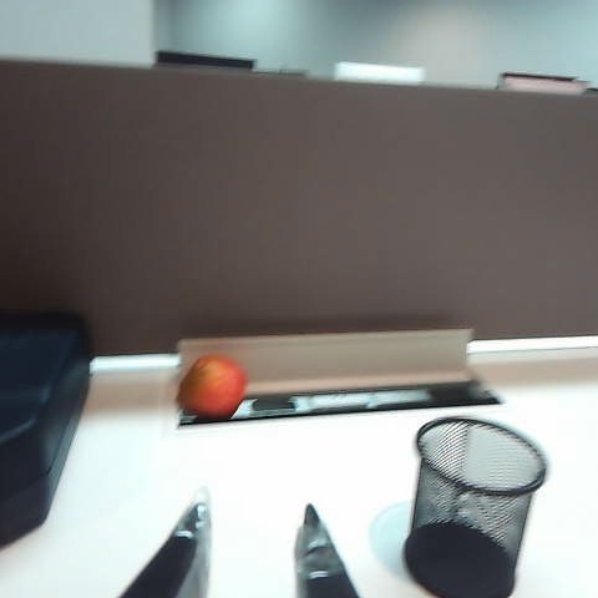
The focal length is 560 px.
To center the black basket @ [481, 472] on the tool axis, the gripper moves 14.0cm right and 24.8cm down.
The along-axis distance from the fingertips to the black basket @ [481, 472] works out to 25.5cm.
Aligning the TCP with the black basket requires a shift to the right.
